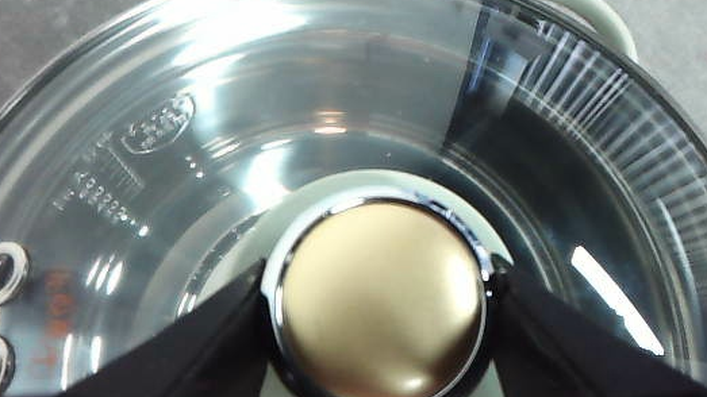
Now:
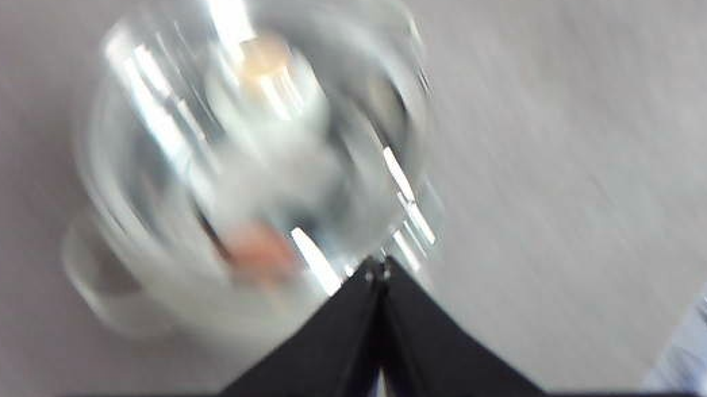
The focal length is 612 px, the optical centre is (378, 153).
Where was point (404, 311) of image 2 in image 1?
on the gripper
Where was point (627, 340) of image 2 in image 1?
out of view
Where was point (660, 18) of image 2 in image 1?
out of view
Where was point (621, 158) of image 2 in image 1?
out of view
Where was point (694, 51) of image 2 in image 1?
out of view
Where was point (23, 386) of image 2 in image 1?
out of view
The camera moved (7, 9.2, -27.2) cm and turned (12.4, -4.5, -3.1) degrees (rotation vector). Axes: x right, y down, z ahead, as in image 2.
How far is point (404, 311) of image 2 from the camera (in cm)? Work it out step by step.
Match in image 1: it moves with the camera, so can't triangulate
Depth ≈ 10.2 cm
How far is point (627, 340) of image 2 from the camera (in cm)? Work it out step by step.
Match in image 1: out of view, so can't triangulate
Depth ≈ 51.0 cm
